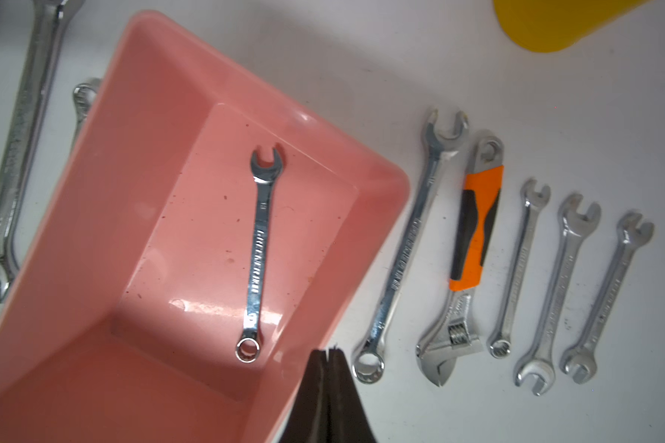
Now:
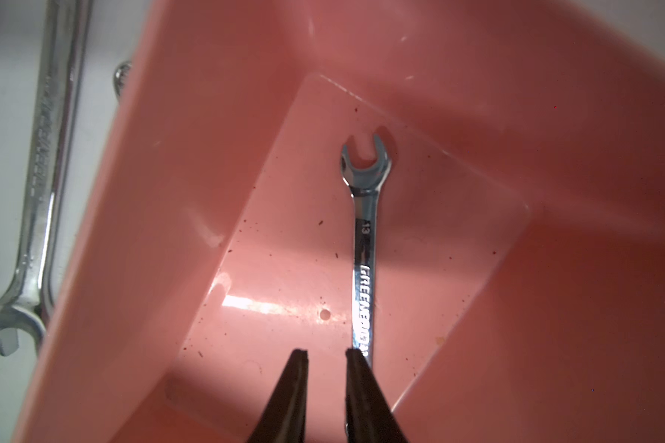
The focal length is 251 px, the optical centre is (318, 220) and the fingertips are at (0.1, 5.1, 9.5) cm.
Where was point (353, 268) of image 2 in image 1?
[253, 232]
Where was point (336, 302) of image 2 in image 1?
[238, 253]
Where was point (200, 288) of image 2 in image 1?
[139, 246]
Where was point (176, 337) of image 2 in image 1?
[120, 283]
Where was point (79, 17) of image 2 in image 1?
[51, 54]
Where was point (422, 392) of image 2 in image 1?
[299, 318]
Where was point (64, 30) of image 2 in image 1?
[39, 62]
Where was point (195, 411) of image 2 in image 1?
[132, 343]
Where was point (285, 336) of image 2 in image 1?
[203, 279]
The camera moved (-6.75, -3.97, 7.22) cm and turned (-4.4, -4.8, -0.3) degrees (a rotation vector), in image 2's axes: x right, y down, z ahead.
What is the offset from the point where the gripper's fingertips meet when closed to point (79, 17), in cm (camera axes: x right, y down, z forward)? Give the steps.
In image 1: (51, 54)
Lens distortion: small, but non-square pixels can throw off triangulation
Estimated depth ≈ 12.6 cm
Right of the camera ≈ -12.1 cm
Down from the camera ≈ -9.6 cm
From the fingertips = (right, down, depth) - fingertips = (-12.1, -9.6, 12.6) - (0.1, 5.1, 9.5) = (-12.2, -14.7, 3.1) cm
Between the fingers? no
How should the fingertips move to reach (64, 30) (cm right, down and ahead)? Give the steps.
In image 1: (39, 62)
Lens distortion: small, but non-square pixels can throw off triangulation
Estimated depth ≈ 12.7 cm
Right of the camera ≈ -12.9 cm
Down from the camera ≈ -9.0 cm
From the fingertips = (right, down, depth) - fingertips = (-12.9, -9.0, 12.7) - (0.1, 5.1, 9.5) = (-13.0, -14.1, 3.2) cm
Between the fingers? no
